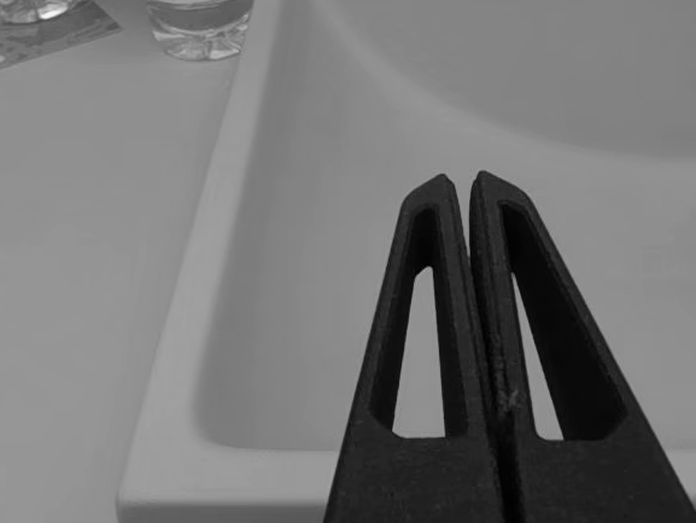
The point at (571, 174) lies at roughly 458 mm from the camera.
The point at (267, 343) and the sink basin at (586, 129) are 278 mm apart.
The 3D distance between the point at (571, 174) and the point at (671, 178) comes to 61 mm.
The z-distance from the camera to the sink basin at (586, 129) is 461 mm.
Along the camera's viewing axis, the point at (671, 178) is 457 mm out.
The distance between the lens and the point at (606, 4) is 428 mm.
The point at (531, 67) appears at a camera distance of 446 mm.
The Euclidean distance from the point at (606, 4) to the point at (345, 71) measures 152 mm.
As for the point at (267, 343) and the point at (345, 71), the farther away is the point at (345, 71).
